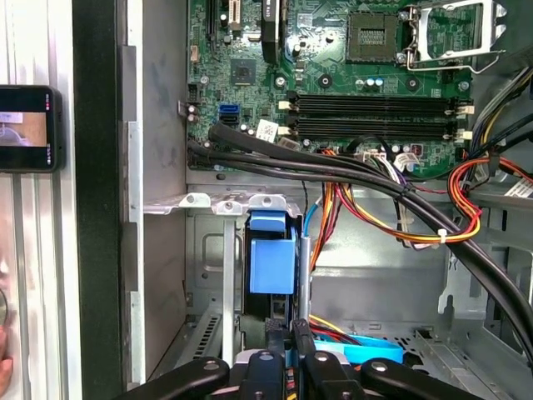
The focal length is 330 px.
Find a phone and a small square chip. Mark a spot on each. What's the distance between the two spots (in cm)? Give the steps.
Phone: pixel (30, 108), depth: about 30.1 cm
Small square chip: pixel (371, 43), depth: about 27.9 cm
Offset across the image: about 31.1 cm
Depth offset = 30.1 - 27.9 = 2.2 cm
Straight-line distance = sqrt(offset across the image^2 + depth offset^2) = sqrt(31.1^2 + 2.2^2) = 31.2 cm
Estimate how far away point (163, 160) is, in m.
0.246
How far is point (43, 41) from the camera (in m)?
0.307
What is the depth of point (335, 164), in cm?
22.8
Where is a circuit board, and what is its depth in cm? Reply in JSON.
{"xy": [317, 22], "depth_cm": 28.1}
